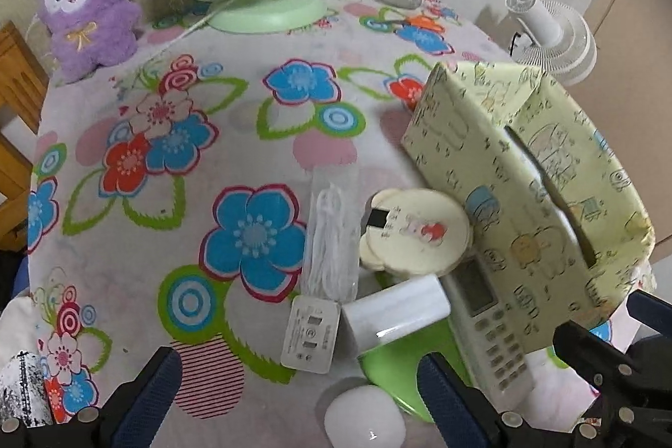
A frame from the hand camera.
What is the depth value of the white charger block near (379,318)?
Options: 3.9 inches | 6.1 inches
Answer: 6.1 inches
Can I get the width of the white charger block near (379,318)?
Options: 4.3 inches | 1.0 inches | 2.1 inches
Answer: 1.0 inches
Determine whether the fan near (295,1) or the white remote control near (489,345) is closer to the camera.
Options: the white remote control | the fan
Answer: the white remote control
